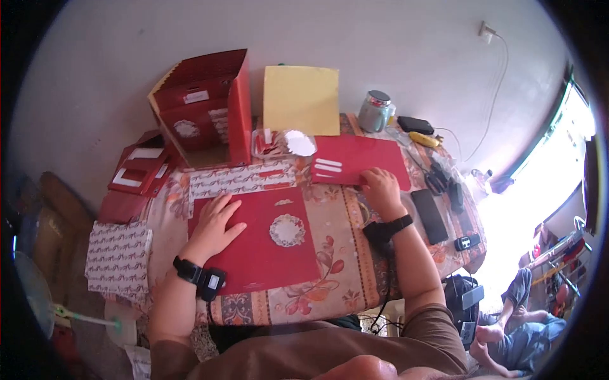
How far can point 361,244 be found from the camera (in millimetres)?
385

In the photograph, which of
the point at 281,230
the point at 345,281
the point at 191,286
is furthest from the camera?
the point at 281,230

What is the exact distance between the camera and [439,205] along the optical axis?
44.5 centimetres

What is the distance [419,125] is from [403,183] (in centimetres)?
34.3

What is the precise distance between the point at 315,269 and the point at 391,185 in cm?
23.1

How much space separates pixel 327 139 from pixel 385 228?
0.286m

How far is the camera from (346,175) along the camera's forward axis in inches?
18.61

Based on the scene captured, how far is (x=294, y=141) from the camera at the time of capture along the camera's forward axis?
0.486m

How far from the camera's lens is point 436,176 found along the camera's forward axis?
0.493 m

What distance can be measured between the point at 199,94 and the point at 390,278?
21.52 inches

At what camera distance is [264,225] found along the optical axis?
0.398m

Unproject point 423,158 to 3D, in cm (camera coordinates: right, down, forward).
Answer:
(39.6, -8.5, 54.9)

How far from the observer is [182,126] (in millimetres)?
384

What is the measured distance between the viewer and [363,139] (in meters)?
0.564

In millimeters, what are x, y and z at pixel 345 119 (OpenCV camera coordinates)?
(146, -221, 627)

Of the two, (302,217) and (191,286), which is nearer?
(191,286)

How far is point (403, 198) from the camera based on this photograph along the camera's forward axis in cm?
44.7

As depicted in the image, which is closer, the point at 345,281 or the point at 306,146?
the point at 345,281

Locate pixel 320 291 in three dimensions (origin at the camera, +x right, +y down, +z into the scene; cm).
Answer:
(3.6, 20.4, 33.0)

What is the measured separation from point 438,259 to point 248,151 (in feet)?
1.770

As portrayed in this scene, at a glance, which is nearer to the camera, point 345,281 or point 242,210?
point 345,281

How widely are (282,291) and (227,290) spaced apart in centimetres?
10.7

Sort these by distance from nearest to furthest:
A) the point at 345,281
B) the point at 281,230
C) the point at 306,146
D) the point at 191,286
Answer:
the point at 191,286 → the point at 345,281 → the point at 281,230 → the point at 306,146
